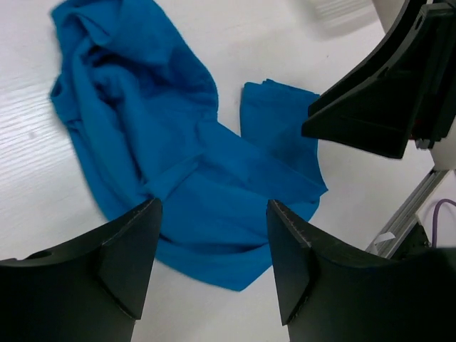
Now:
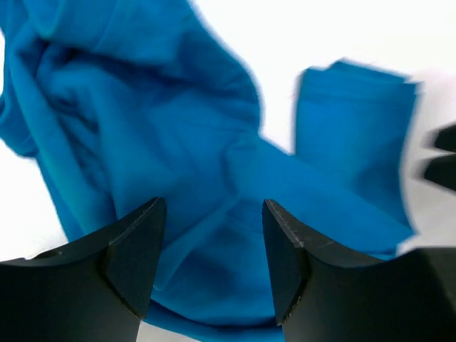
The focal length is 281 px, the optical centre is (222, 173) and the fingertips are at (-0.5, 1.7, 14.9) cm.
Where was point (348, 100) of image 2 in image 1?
[276, 103]
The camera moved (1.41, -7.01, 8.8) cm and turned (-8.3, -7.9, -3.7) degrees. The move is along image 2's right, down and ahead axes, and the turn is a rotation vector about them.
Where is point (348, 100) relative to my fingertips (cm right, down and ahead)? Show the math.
In image 1: (276, 103)
Lens distortion: small
Corrected for the turn = (276, 103) rotated by (8.3, 7.9, 3.7) degrees = (328, 59)
Parallax in y = 59 - 100 = -41 px
Pixels from centre = 59 - 173 = -114 px
Depth = (focal length * move down - pixels from centre * move ahead) / parallax = (281 * (-7.01) - (-114) * 8.8) / (-41) = (-1969.81 - (-1003.2)) / (-41) = -966.61 / (-41) = 23.6 cm
Right of the camera ~ 10.7 cm
Down from the camera ~ -6.3 cm
Offset = (right, down, depth) - fingertips = (10.7, -6.3, 23.6) - (-0.5, 1.7, 14.9) = (11.2, -8.0, 8.7) cm
Between the fingers? no
